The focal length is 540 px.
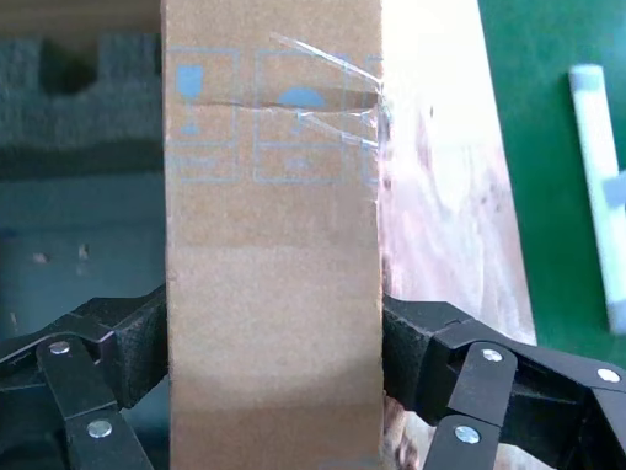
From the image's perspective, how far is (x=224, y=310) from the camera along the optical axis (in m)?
0.121

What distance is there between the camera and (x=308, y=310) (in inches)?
4.93

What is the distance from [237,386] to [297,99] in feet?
0.222

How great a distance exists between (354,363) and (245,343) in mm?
26

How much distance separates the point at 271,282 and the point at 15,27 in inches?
12.96

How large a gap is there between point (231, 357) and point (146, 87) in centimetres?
28.0

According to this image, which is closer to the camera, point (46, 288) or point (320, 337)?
point (320, 337)

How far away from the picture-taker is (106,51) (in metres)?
0.360

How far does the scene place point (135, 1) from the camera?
1.134 feet

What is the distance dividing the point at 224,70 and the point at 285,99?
1.5 centimetres

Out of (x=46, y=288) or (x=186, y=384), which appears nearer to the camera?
(x=186, y=384)

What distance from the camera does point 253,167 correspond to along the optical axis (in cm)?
12.3

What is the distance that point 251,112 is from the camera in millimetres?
123

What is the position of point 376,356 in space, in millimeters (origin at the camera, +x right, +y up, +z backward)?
(14, -29, -129)

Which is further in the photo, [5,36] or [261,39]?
[5,36]

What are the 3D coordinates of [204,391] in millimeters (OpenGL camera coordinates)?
(-25, -36, -120)

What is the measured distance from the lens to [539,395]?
108mm

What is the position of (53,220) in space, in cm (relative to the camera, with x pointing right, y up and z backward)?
(-20.8, 1.2, -40.5)

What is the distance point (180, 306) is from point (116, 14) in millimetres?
302

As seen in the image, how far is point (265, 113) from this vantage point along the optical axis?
12.4 cm

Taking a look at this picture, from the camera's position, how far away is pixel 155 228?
1.437ft
